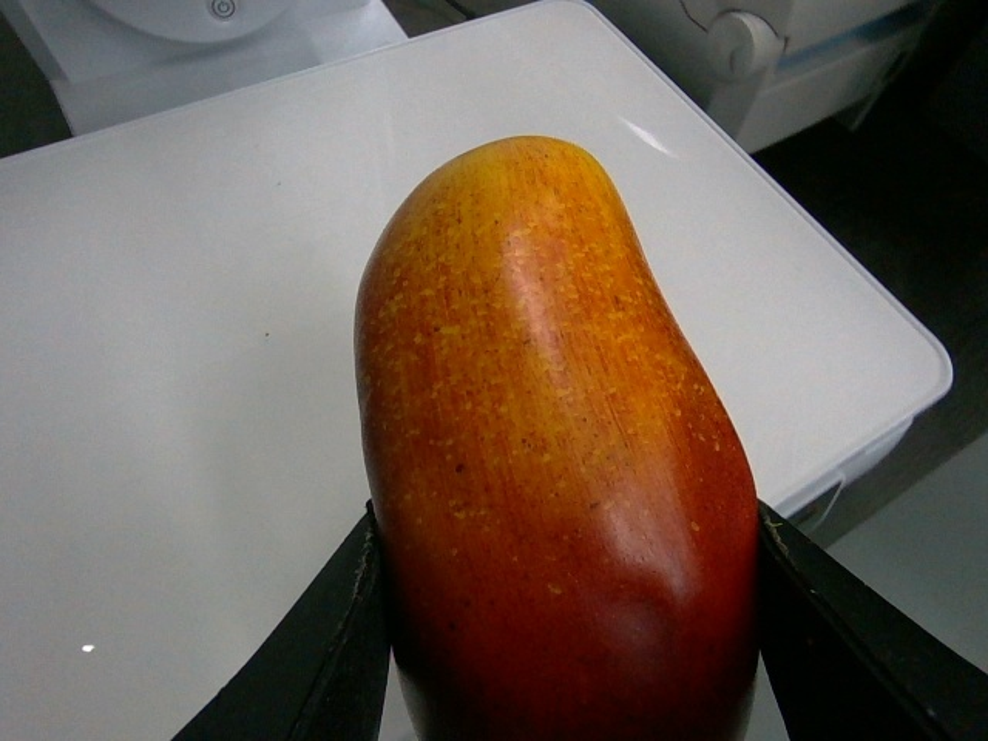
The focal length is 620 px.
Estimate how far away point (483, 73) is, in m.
0.330
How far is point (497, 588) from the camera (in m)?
0.073
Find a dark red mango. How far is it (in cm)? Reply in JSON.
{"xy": [556, 446], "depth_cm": 7.5}
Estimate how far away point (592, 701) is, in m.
0.072
